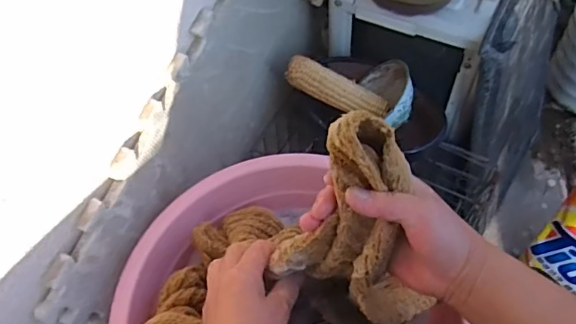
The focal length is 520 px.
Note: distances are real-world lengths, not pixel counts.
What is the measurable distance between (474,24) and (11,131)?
0.565 metres

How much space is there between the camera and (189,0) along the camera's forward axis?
1.842 feet

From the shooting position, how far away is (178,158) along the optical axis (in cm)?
62.6

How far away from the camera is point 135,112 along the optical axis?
54.1 centimetres

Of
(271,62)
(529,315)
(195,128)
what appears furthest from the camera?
(271,62)

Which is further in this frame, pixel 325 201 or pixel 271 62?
pixel 271 62

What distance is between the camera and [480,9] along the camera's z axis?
704 mm

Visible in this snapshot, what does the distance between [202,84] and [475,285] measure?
1.299ft

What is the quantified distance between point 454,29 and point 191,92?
36.2 cm

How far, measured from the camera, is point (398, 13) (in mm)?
709

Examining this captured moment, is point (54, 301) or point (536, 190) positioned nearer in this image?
point (54, 301)

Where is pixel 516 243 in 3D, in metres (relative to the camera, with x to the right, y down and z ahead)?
(0.503, 0.178, 1.111)

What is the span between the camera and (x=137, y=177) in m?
0.565

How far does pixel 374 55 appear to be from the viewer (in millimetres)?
798

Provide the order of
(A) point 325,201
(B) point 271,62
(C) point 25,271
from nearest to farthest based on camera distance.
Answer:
(A) point 325,201
(C) point 25,271
(B) point 271,62

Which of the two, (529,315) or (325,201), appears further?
(325,201)

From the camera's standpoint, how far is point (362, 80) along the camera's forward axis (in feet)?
2.599

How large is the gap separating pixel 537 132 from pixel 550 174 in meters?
0.102

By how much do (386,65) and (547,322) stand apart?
1.633ft

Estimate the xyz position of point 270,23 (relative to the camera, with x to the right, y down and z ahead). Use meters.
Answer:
(-0.023, -0.191, 0.731)

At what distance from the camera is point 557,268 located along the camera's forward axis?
3.047 feet

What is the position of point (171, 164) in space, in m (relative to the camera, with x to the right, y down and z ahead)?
(-0.135, 0.003, 0.616)

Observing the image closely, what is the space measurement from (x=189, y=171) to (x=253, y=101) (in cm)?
16.5
